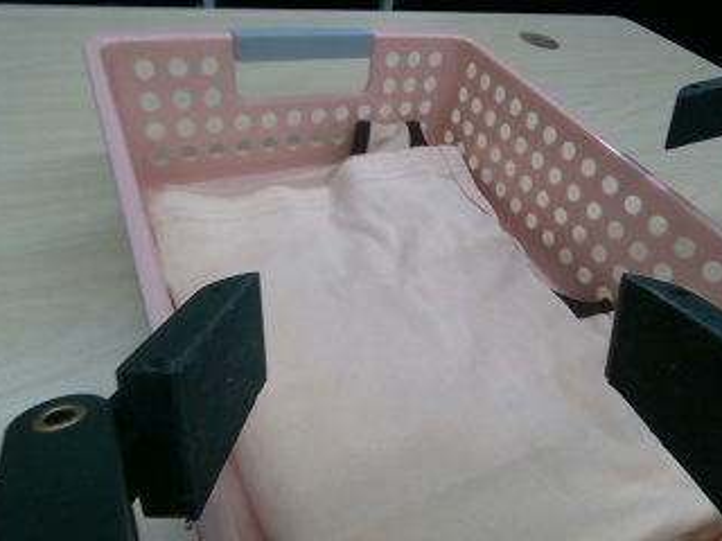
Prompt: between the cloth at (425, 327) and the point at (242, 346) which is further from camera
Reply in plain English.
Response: the cloth at (425, 327)

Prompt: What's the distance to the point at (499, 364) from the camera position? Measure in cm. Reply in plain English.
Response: The camera is 21.6 centimeters from the point at (499, 364).

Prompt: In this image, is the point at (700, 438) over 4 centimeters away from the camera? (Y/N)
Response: Y

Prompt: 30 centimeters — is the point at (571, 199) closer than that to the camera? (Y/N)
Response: Y

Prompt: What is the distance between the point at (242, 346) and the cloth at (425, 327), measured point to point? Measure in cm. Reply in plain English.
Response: Just about 15.2 centimeters.

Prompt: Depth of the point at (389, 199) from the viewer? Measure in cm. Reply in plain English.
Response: Maybe 27.3 centimeters.

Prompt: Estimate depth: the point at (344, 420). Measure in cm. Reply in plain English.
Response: About 19.9 centimeters from the camera.

